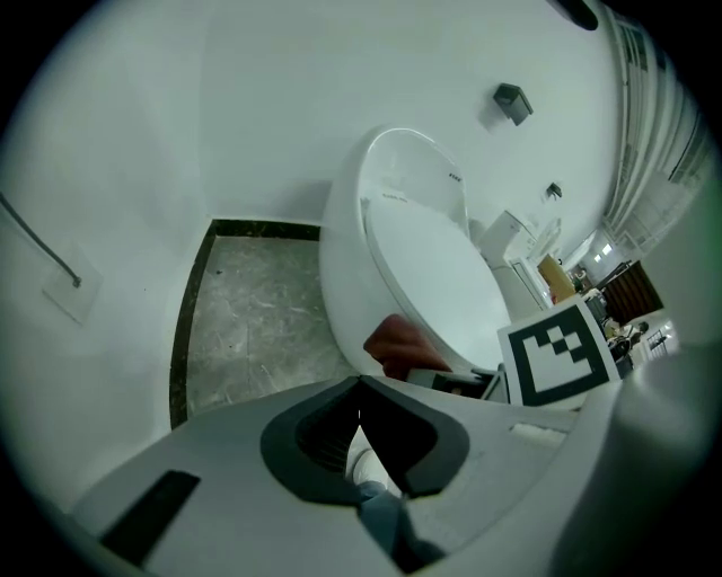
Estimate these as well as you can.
Comparing how far point (310, 399) and point (353, 254) are from the camera, the nearer is point (310, 399).
From point (310, 399) to point (337, 393) it is 1.5 cm.
The picture puts point (275, 316) at a depth of 56.2 cm.
Relative to the camera, point (398, 268) sits at a depth of 24.4 cm.
Point (318, 373) is at a depth of 50.4 cm.
